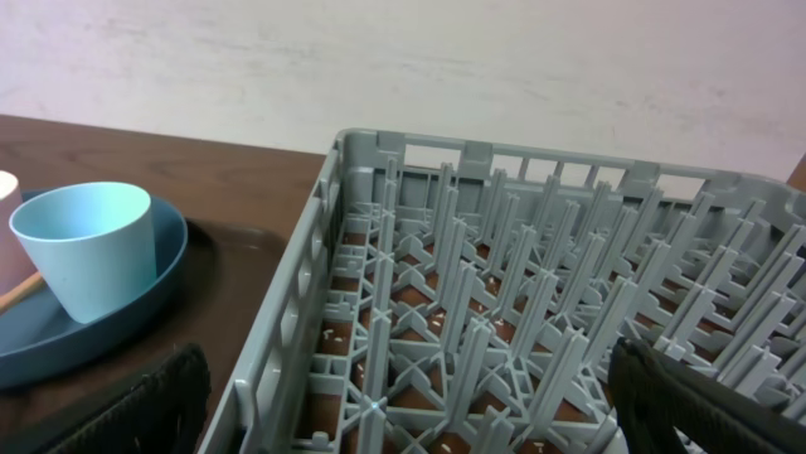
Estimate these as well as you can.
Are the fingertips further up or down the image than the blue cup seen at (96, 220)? Down.
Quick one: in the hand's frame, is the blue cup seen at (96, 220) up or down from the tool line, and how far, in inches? down: 1.9
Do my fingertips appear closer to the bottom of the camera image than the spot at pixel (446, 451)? No.
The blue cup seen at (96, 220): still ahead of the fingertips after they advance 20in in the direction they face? No.
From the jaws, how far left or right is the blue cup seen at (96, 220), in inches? left: 8.7
